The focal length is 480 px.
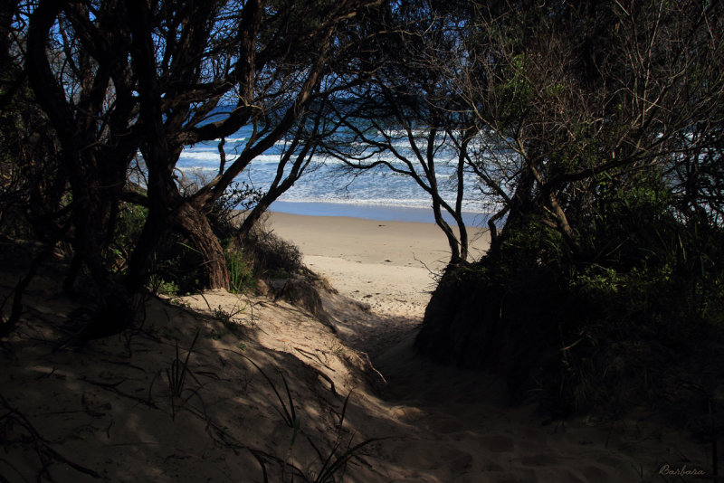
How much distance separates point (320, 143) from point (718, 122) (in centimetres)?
551

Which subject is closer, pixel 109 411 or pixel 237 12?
pixel 109 411

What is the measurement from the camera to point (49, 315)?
307 cm

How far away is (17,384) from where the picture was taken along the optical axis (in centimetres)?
236

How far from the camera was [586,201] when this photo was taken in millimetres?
4891

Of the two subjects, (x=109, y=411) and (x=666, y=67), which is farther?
(x=666, y=67)

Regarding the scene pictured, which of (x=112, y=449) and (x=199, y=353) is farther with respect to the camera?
(x=199, y=353)

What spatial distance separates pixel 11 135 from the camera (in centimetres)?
397

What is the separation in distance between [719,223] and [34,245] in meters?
6.25

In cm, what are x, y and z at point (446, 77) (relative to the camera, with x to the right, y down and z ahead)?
(103, -200, 587)

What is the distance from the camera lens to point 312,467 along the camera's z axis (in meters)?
2.71

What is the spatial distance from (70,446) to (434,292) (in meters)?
5.16

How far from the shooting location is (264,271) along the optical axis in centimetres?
833

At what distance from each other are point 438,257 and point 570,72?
29.4 feet

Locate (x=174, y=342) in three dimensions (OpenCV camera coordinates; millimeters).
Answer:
(-1347, 724, 3459)

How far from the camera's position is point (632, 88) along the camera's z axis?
5242 mm

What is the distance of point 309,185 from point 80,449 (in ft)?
81.9

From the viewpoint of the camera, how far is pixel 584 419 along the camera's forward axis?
347 cm

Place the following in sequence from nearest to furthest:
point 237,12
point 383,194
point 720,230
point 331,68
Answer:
point 720,230, point 237,12, point 331,68, point 383,194

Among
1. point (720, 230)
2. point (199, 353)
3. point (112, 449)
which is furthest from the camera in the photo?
point (720, 230)

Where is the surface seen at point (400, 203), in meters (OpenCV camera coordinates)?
(1.73, -1.69, 21.75)

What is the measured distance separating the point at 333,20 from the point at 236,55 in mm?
1278

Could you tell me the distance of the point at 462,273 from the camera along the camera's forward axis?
559cm
